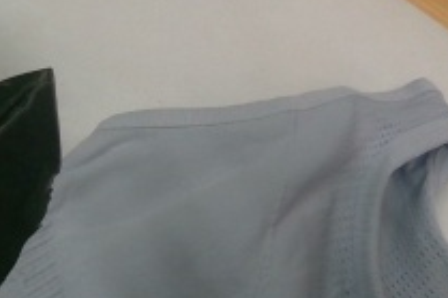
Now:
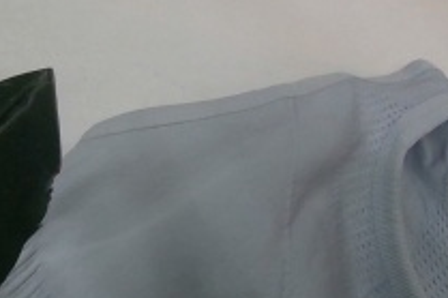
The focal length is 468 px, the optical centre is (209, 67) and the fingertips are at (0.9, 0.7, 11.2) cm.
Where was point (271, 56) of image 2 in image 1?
[247, 71]
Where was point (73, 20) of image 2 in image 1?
[65, 35]
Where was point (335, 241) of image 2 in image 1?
[317, 243]
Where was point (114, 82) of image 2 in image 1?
[105, 93]
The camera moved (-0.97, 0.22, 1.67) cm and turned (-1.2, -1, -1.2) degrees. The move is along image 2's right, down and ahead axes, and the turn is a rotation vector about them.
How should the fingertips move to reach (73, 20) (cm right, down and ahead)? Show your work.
Same point in image 1: (65, 35)
Lens distortion: small
Without the rotation = (65, 35) rotated by (1.2, 1, 1.2) degrees = (74, 22)
Parallax in y = 22 - 20 = 2 px, too small to triangulate
Depth by eye ~ 32.3 cm
Right of the camera = (x - centre x) * depth / focal length = (73 - 209) * 32.3 / 468 = -9.4 cm
Down from the camera = (y - centre y) * depth / focal length = (20 - 67) * 32.3 / 468 = -3.2 cm
Offset = (right, down, depth) - fingertips = (-9.4, -3.2, 32.3) - (0.9, 0.7, 11.2) = (-10.3, -3.9, 21.1) cm
Between the fingers? no
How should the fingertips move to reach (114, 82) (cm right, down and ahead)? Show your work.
Same point in image 1: (105, 93)
Lens distortion: small
Without the rotation = (105, 93) rotated by (1.2, 1, 1.2) degrees = (113, 81)
Parallax in x = 113 - 114 = -1 px, too small to triangulate
Depth by eye ~ 28.3 cm
Right of the camera = (x - centre x) * depth / focal length = (114 - 209) * 28.3 / 468 = -5.7 cm
Down from the camera = (y - centre y) * depth / focal length = (82 - 67) * 28.3 / 468 = 0.9 cm
Offset = (right, down, depth) - fingertips = (-5.7, 0.9, 28.3) - (0.9, 0.7, 11.2) = (-6.6, 0.2, 17.1) cm
Between the fingers? no
